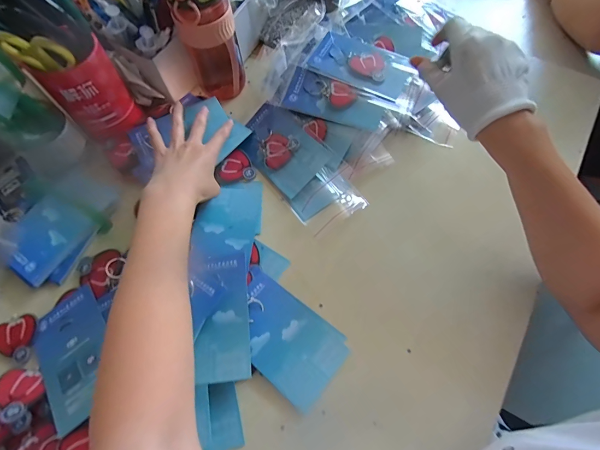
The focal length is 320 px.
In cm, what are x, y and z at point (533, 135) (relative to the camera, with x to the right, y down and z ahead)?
(21.1, -8.1, 28.7)

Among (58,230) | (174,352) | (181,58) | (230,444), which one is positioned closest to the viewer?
(174,352)

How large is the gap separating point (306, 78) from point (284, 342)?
348 mm

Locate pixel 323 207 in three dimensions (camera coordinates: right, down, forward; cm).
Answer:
(3.2, -2.4, 42.3)

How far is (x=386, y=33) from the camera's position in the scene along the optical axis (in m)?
0.479

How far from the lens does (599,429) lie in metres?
0.220

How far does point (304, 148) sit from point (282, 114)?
6.1 centimetres

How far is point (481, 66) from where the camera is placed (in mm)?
291

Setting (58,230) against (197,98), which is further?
(197,98)

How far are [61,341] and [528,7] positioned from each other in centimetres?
93.4

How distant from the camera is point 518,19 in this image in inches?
23.52

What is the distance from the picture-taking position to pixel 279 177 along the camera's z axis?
0.433 metres

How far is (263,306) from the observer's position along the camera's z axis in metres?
0.359

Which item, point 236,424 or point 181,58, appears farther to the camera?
point 181,58

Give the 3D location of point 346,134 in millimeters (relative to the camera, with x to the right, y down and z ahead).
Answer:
(63, -122, 426)

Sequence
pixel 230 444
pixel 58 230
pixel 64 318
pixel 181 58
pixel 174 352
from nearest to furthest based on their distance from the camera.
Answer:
1. pixel 174 352
2. pixel 230 444
3. pixel 64 318
4. pixel 58 230
5. pixel 181 58

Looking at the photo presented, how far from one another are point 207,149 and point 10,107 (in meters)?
0.217

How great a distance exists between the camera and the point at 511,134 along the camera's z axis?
0.960 ft

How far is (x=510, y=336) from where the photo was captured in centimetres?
35.3

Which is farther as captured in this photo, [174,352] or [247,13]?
[247,13]

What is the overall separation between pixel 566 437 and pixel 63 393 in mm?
441

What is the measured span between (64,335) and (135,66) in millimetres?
364

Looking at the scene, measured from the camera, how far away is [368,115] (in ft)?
1.397
